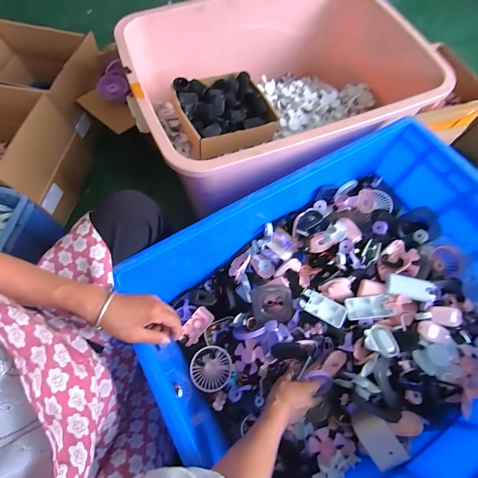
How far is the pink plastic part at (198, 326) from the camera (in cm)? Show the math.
Endpoints: (209, 310), (183, 342)
Real span ≈ 9.7 cm
Span in pixels = √((209 - 183)² + (342 - 310)²) = 41 px
Focal length ≈ 280 px
Distance from the camera = focal length · real span / span in pixels = 280 · 9.7 / 41 = 66.2 cm
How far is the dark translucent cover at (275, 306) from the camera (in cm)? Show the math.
Endpoints: (251, 303), (293, 303)
Real span ≈ 9.4 cm
Span in pixels = 293 - 251 = 42 px
Distance from the camera = focal length · real span / span in pixels = 280 · 9.4 / 42 = 62.7 cm
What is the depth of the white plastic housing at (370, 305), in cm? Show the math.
Endpoints: (346, 310), (395, 304)
Real span ≈ 10.4 cm
Span in pixels = √((395 - 346)² + (310 - 304)²) = 49 px
Distance from the camera = focal length · real span / span in pixels = 280 · 10.4 / 49 = 59.4 cm
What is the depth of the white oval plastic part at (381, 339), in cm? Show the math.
Endpoints: (364, 344), (398, 344)
Real span ≈ 6.7 cm
Span in pixels = 398 - 364 = 34 px
Distance from the camera = focal length · real span / span in pixels = 280 · 6.7 / 34 = 55.2 cm
